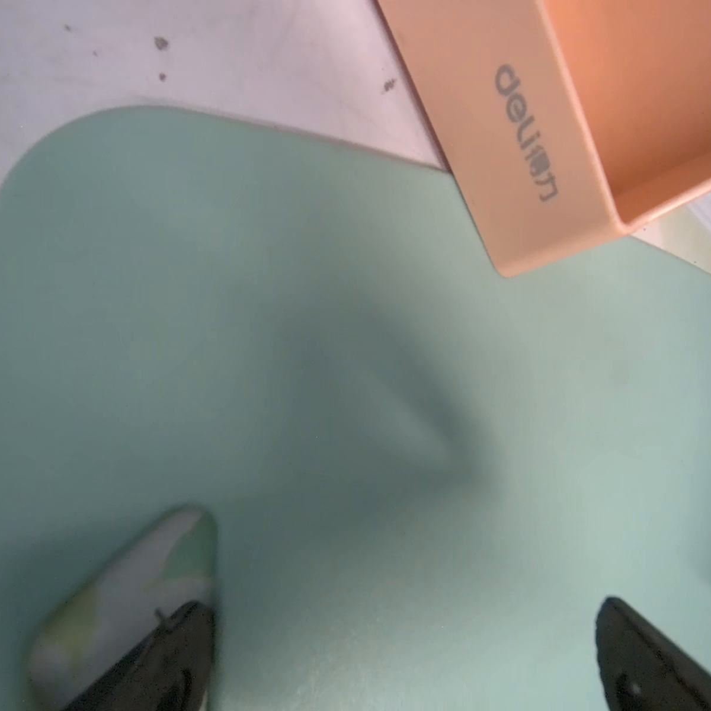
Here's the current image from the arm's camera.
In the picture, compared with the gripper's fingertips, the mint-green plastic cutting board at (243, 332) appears higher.
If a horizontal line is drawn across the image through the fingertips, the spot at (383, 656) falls below it.
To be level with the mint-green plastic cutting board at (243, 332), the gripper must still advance 2.9 cm.
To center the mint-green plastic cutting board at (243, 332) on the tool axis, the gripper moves 4.0 cm left and 5.1 cm up.
